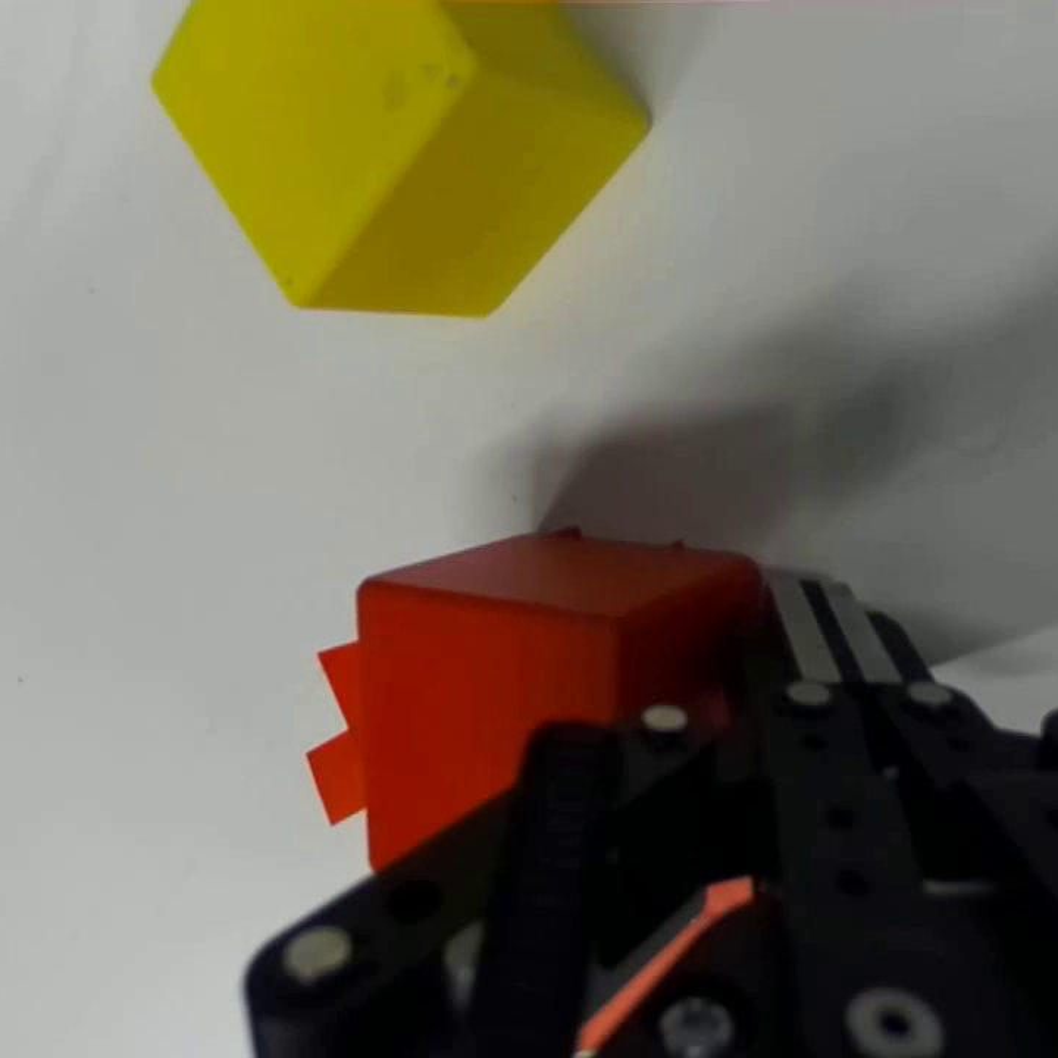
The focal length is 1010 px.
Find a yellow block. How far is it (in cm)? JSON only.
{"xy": [410, 130], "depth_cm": 13.9}
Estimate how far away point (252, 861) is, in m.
0.26
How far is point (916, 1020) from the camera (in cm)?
6.9
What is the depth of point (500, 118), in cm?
14.5
